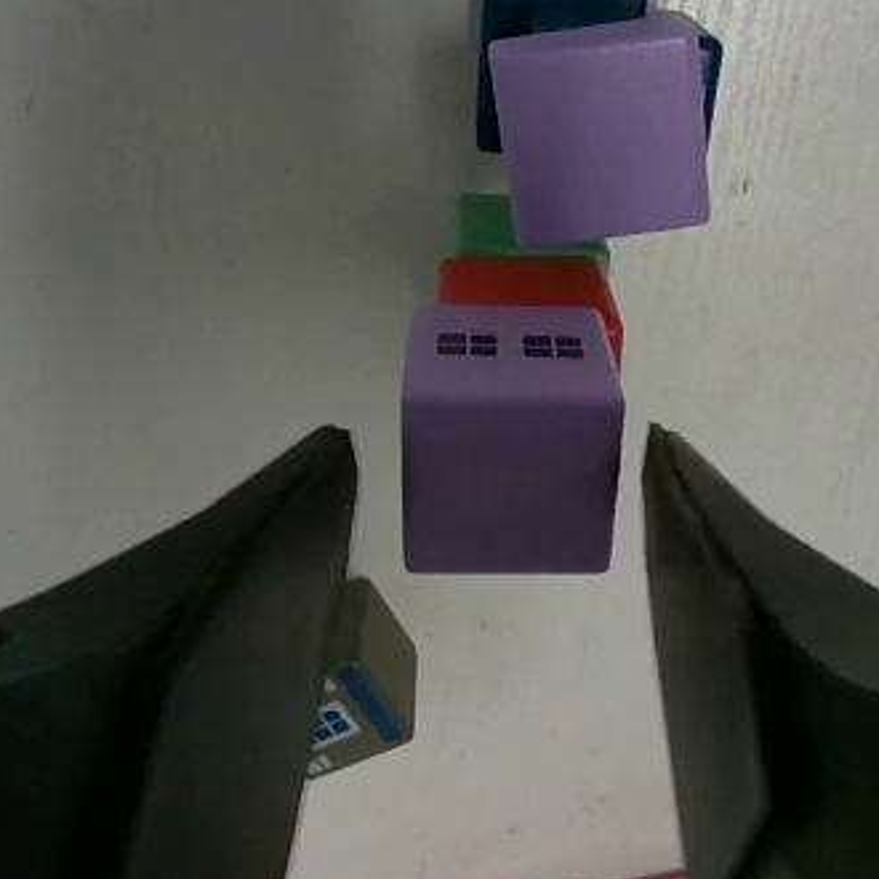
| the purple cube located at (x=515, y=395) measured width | 2.9 cm |
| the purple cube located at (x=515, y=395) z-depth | 13.7 cm |
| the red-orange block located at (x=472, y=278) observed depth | 17.7 cm |
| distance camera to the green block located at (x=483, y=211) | 20.8 cm |
